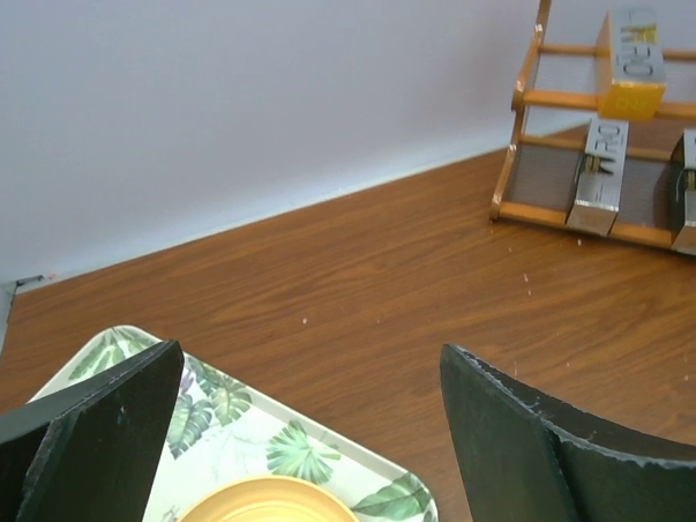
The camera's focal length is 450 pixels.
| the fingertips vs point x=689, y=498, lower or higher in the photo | higher |
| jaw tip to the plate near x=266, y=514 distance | 11.9 in |
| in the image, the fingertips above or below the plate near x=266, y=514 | above |
